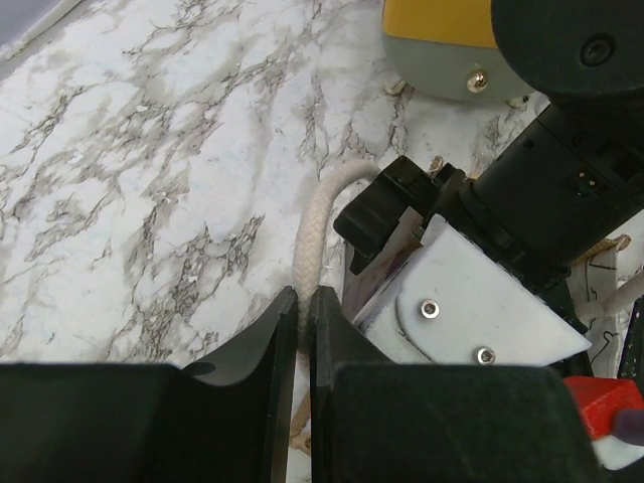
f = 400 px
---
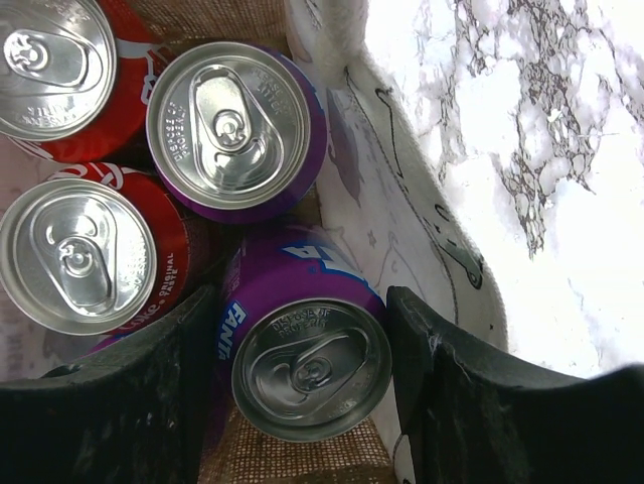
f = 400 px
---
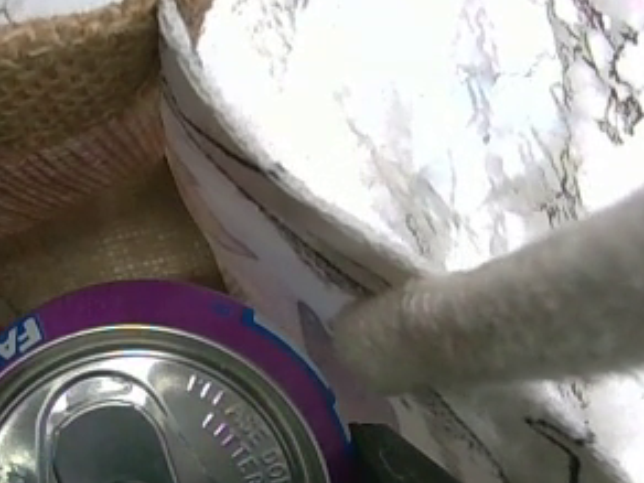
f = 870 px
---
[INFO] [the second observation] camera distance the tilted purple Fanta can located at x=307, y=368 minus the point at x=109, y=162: -1.1 inches
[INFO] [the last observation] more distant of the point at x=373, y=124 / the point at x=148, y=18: the point at x=373, y=124
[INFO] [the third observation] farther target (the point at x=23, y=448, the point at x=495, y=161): the point at x=495, y=161
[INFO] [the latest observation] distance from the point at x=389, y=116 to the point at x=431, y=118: 0.4 inches
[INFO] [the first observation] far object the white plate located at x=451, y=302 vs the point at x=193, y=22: the point at x=193, y=22
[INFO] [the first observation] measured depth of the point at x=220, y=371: 2.9 inches
